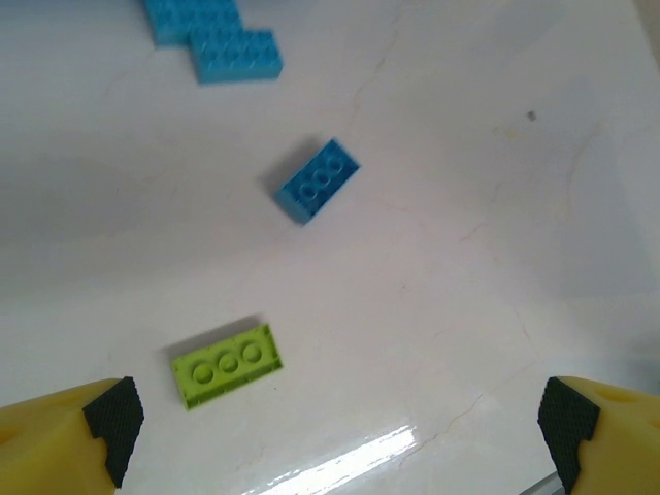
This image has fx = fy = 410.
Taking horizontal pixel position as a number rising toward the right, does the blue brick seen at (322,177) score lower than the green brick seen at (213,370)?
no
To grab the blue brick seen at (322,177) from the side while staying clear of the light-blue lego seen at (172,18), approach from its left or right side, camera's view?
right
